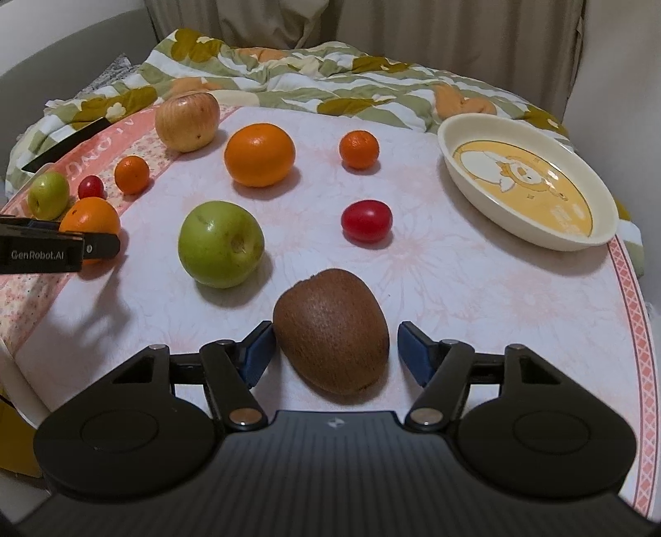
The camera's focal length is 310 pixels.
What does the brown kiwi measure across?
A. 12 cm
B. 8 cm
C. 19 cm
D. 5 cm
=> D. 5 cm
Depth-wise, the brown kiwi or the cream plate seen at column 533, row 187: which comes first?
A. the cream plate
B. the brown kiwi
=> B. the brown kiwi
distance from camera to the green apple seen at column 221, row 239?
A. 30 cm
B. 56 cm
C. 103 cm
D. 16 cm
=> D. 16 cm
